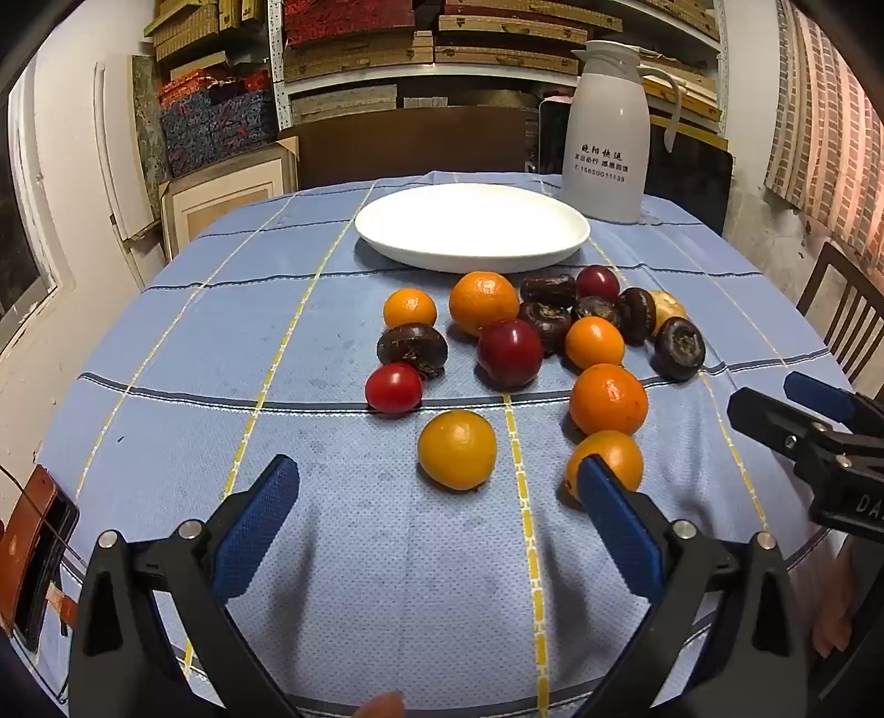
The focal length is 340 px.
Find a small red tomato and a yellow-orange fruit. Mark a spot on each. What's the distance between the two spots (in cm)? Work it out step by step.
Small red tomato: at (394, 388), depth ≈ 18.0 cm
Yellow-orange fruit: at (456, 450), depth ≈ 14.1 cm
Gap across the image ≈ 3.9 cm
Depth gap = 18.0 - 14.1 = 3.9 cm
Straight-line distance = sqrt(gap across the image^2 + depth gap^2) = sqrt(3.9^2 + 3.9^2) = 5.5 cm
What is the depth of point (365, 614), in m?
0.11
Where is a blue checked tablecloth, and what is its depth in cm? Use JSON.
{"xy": [332, 552], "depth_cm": 13.4}
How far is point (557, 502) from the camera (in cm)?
15.0
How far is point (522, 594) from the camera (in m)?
0.12
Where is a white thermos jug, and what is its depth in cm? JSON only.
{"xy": [605, 127], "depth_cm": 35.0}
